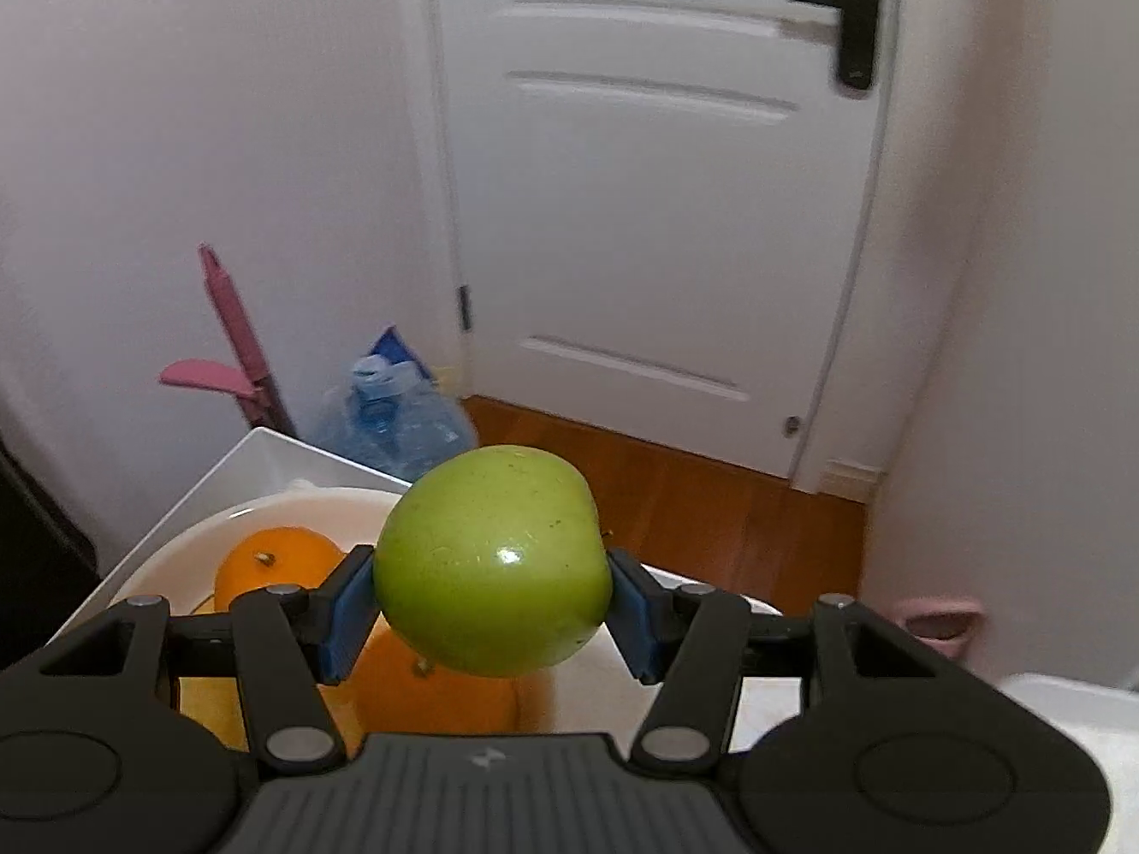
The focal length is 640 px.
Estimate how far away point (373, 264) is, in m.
1.12
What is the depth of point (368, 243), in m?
1.08
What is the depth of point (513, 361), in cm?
138.2
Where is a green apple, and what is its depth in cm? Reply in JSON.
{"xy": [493, 571], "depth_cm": 10.6}
